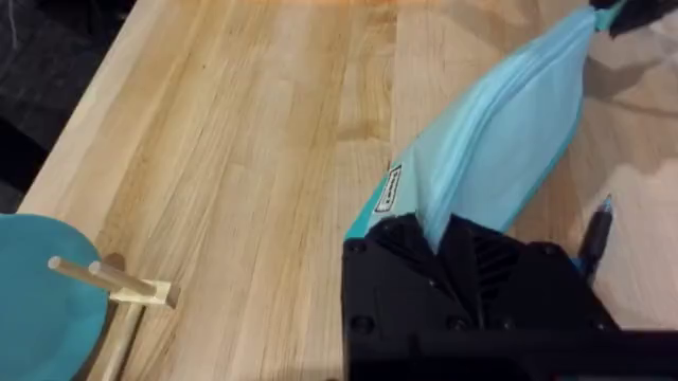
[request] In terms of distance to the camera, which is greater: the spot at pixel 158,169 or the spot at pixel 193,30? Tell me briefly.
[reply] The spot at pixel 193,30.
[request] How far away from the viewer does the spot at pixel 314,247 sit? Answer in a sentence.
[reply] I'd estimate 28.2 cm.
[request] is the spot at pixel 170,286 nearer to camera compared to the spot at pixel 192,202
True or false?
[reply] true
[request] what is distance of the spot at pixel 497,48 to the camera
Tell me briefly.
[reply] 35.7 cm from the camera.
[request] please estimate depth for the spot at pixel 165,195
Tell me briefly.
[reply] About 32.1 cm.
